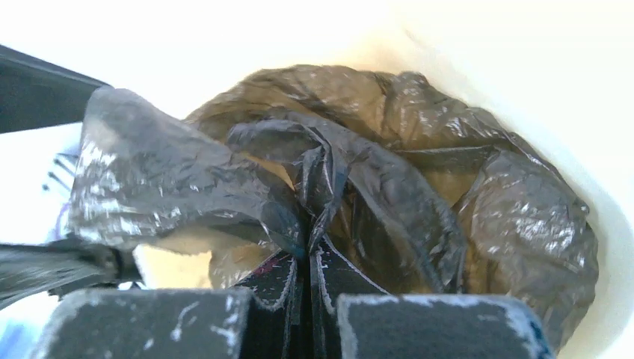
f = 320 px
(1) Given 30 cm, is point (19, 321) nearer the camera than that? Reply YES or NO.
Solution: NO.
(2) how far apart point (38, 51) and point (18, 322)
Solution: 530 mm.
